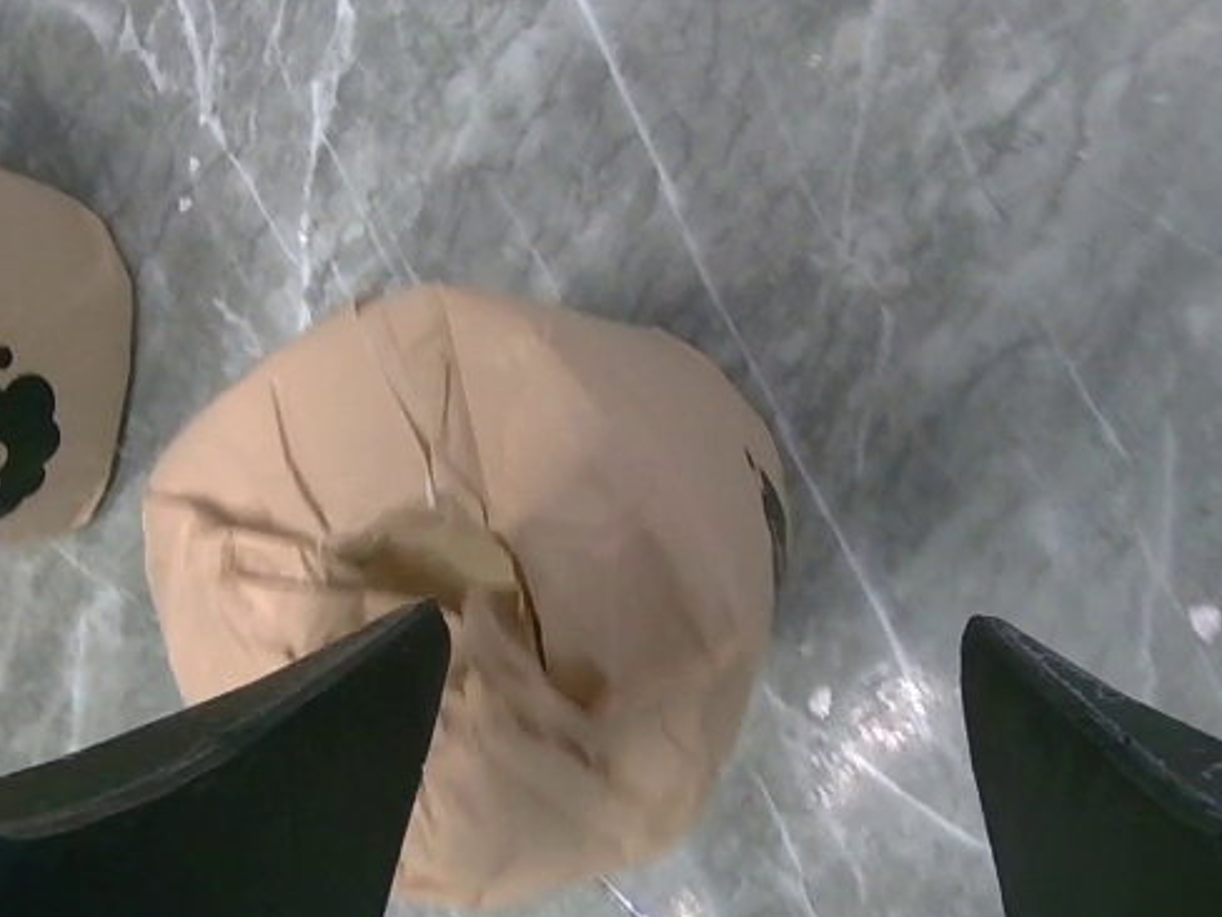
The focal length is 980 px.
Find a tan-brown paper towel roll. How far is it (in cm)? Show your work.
Position in the image: (519, 487)
Opposite edges: (260, 367), (718, 768)
Apparent span = sqrt((718 - 260)^2 + (768 - 367)^2) = 609 px
Real span: about 10.1 cm
Depth = focal length * real span / apparent span = 980 * 10.1 / 609 = 16.3 cm
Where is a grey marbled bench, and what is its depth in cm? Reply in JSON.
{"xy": [1143, 211], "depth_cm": 25.4}
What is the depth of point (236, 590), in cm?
16.2
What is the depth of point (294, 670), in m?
0.11
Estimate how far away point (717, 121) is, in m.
0.26
